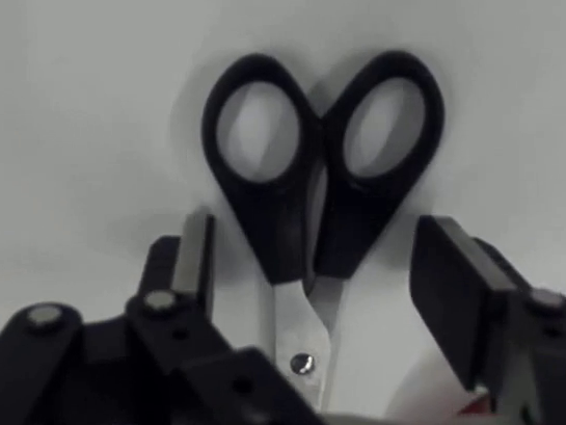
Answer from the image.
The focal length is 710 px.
From the lens, the handles at pixel (348, 235) is about 165 mm away.
From the lens, the pivot screw at pixel (301, 364) is about 182 mm away.
In the depth comparison of pixel (36, 404) and the scissors at pixel (284, 240), the closer one is pixel (36, 404).
